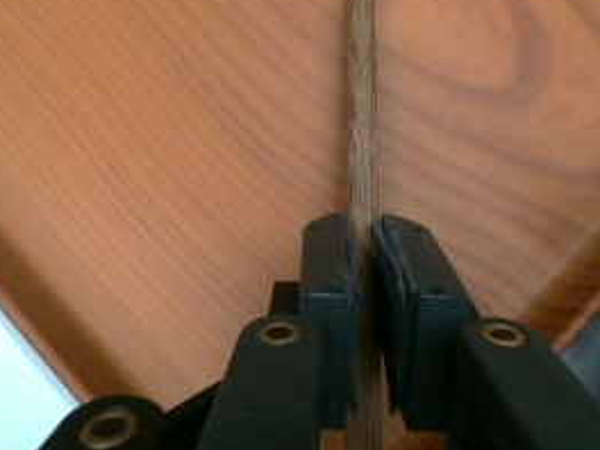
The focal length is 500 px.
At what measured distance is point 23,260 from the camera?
11.8 centimetres

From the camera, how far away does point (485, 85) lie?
0.127 metres

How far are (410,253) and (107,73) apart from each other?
0.299 feet

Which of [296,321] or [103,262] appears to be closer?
[296,321]

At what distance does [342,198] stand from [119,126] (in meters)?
0.058

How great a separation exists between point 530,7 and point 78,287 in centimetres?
13.6

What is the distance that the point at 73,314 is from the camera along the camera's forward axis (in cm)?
11.5

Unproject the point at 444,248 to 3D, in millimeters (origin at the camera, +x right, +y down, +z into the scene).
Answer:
(35, 6, 118)

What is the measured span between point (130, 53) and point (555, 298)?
0.122 m

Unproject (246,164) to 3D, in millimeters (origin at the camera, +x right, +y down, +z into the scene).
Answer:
(-13, -15, 123)

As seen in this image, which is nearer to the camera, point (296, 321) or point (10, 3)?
point (296, 321)

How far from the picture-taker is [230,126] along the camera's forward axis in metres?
0.125

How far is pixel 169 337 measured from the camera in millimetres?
115

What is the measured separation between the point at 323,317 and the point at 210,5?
95 mm

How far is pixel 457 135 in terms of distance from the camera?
0.124m

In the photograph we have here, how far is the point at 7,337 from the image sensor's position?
116mm

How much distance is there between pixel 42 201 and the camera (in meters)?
0.121

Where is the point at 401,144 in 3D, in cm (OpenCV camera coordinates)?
(2.6, -2.0, 12.4)

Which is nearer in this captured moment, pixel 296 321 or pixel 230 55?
pixel 296 321

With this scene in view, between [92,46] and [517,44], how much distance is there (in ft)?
0.363

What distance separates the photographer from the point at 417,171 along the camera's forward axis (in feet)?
0.401
